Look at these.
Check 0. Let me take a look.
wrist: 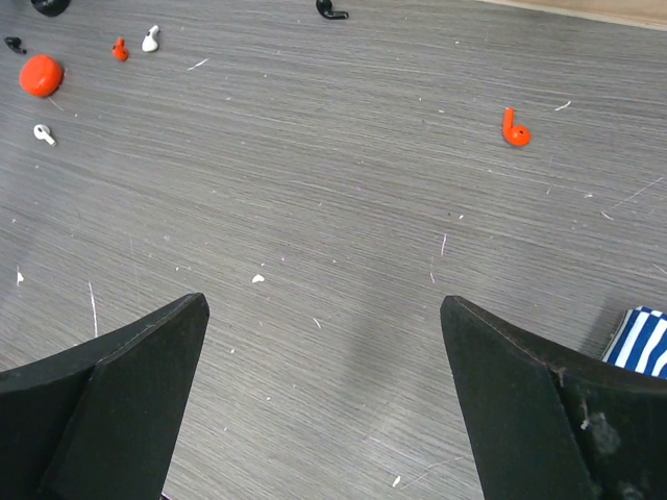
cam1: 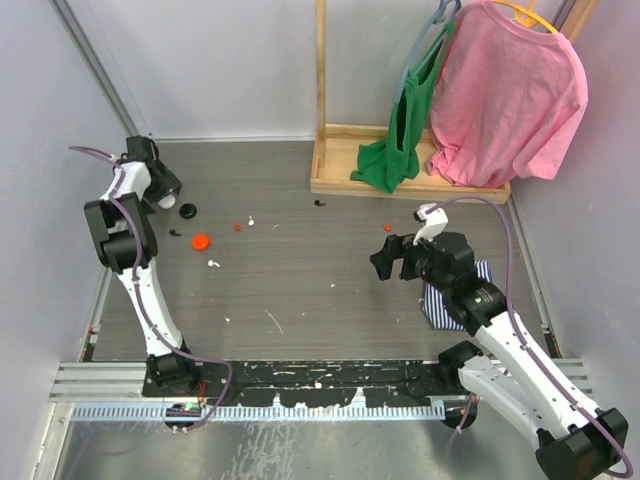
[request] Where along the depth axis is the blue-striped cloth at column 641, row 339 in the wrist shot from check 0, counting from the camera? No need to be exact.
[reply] About 9in
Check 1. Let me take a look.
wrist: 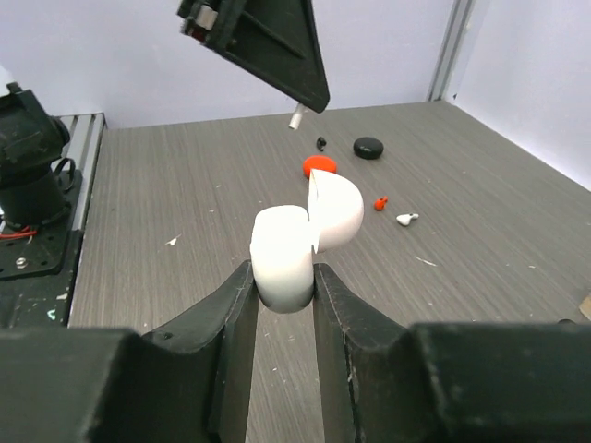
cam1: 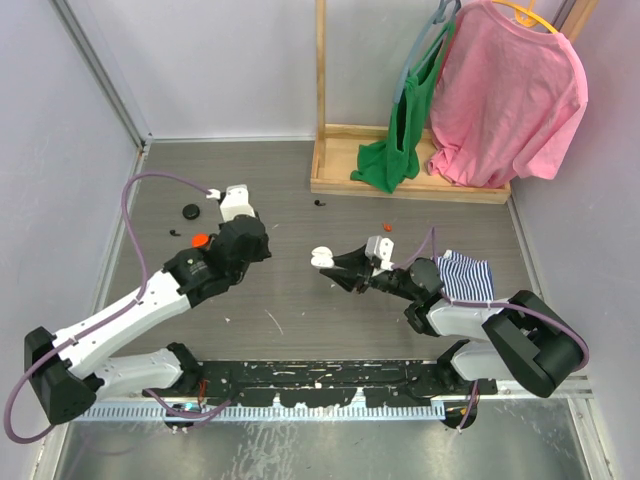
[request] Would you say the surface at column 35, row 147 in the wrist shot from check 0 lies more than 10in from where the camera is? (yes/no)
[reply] Yes
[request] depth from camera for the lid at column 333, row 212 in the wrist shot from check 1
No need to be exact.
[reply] About 5in
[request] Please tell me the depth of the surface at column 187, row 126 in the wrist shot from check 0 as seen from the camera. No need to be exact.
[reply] About 16in
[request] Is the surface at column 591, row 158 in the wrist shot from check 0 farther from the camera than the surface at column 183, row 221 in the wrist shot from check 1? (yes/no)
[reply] No
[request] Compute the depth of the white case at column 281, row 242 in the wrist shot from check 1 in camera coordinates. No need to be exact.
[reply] About 5in
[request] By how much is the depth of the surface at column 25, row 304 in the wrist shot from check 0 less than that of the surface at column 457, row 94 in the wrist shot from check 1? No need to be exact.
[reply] 15in
